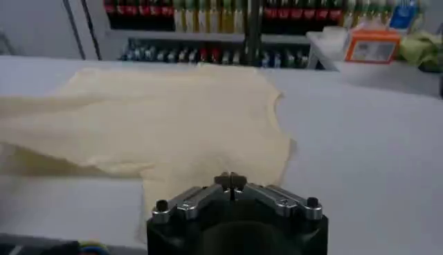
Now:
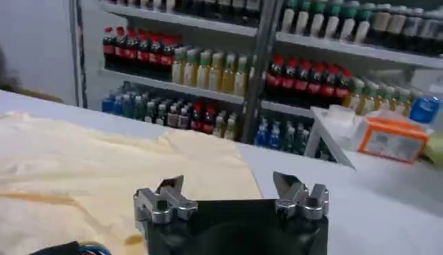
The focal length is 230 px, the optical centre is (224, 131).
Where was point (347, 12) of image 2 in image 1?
out of view
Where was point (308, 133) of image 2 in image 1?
[307, 59]
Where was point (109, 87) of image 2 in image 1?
[119, 47]
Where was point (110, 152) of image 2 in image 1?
[161, 85]
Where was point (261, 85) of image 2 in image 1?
[259, 21]
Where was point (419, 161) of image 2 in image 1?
[394, 60]
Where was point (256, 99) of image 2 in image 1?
[255, 35]
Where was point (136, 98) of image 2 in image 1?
[146, 52]
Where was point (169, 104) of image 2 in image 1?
[177, 54]
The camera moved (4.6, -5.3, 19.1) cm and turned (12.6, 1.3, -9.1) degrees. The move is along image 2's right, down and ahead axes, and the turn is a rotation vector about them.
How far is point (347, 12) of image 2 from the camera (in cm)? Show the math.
Same point in image 1: out of view, so can't triangulate
Depth ≈ 111.9 cm
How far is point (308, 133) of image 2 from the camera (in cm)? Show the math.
Same point in image 1: (307, 59)
Lens distortion: small
Without the rotation = (307, 59) rotated by (-12.6, -1.3, 9.1) degrees = (304, 125)
Shift in y = 125 - 133 = -8 px, too small to triangulate
Depth ≈ 129.7 cm
